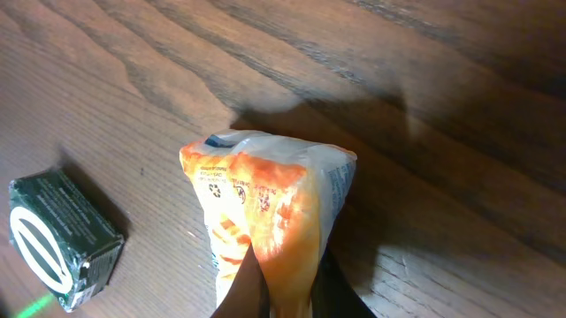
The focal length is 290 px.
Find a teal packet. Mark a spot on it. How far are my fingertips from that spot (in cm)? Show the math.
Where the fingertips would meet: pixel (279, 263), depth: about 9.5 cm
Teal packet: pixel (67, 242), depth: about 14.4 cm
Ahead = object depth - fingertip depth = 14.4 - 9.5 = 4.9 cm
Right of the fingertips: about -10.8 cm
Down from the fingertips: about 0.8 cm
Distance = sqrt(ahead^2 + right^2 + down^2) = sqrt(4.9^2 + (-10.8)^2 + 0.8^2) = 11.9 cm
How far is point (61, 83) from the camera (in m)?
0.148
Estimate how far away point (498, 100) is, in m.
0.069
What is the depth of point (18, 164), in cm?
19.9
